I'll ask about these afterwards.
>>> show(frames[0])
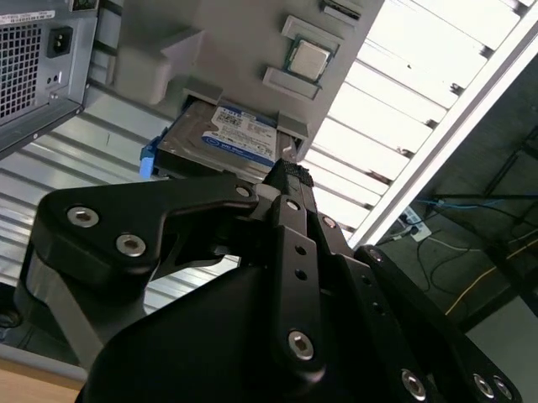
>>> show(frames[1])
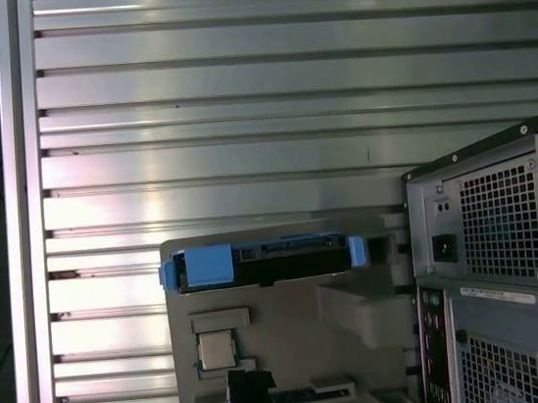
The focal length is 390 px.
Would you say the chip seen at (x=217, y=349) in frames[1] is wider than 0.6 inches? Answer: yes
